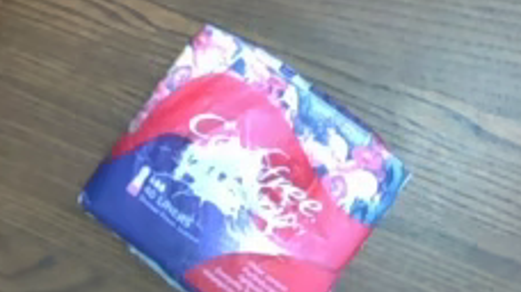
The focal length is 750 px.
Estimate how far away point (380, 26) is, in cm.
43.2
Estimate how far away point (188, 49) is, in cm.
41.4
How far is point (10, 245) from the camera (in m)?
0.45
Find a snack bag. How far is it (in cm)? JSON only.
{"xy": [243, 188], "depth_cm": 36.9}
